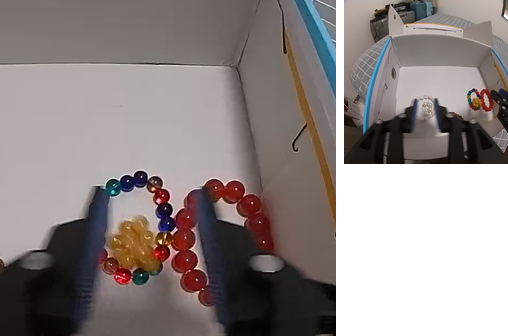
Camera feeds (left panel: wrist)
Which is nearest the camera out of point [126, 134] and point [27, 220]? point [27, 220]
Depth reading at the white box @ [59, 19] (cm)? 22.1 cm
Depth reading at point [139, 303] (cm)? 19.3 cm
